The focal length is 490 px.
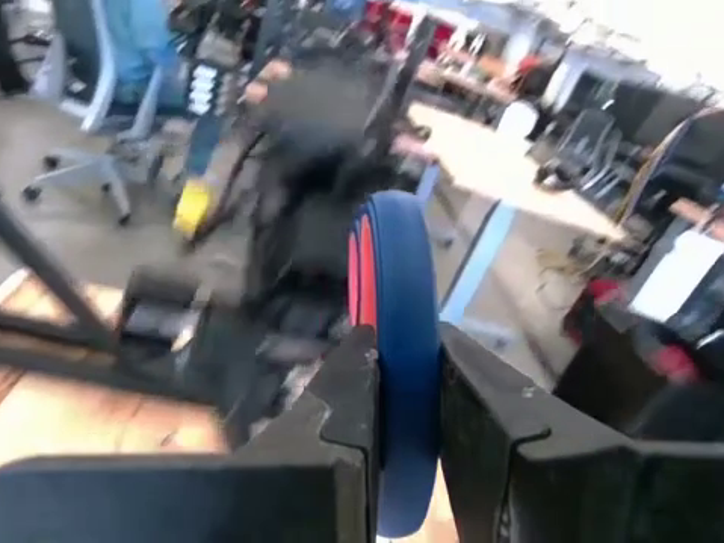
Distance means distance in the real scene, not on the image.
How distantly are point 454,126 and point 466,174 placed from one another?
95.9 centimetres

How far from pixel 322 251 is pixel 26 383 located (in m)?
0.45

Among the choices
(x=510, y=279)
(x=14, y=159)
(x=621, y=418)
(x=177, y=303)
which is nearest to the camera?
(x=177, y=303)

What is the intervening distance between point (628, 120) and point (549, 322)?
81.25 inches

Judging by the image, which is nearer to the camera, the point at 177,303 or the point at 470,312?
the point at 177,303

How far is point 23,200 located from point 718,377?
2.44 m

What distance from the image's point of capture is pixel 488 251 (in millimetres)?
2089

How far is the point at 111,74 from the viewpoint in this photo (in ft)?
6.15

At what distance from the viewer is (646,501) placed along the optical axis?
39mm

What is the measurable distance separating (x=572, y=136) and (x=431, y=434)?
4.46 m

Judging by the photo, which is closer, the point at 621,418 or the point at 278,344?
the point at 278,344

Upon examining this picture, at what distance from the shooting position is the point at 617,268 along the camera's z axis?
3.14 m

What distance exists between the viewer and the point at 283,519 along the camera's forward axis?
0.04 m

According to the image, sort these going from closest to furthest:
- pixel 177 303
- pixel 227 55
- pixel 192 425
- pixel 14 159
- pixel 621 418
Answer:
pixel 177 303 < pixel 621 418 < pixel 192 425 < pixel 227 55 < pixel 14 159

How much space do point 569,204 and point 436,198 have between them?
1921mm

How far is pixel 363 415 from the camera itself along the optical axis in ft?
0.22

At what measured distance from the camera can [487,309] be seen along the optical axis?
8.402ft

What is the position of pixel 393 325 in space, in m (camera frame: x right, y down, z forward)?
(0.006, 0.010, 0.091)

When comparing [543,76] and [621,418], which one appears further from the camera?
[543,76]

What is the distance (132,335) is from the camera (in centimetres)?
25.7

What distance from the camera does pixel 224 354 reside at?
0.25m

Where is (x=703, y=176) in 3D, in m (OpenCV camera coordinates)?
(2.317, -0.646, 3.335)

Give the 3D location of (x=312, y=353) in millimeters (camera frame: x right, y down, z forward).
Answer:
(-28, 45, 270)
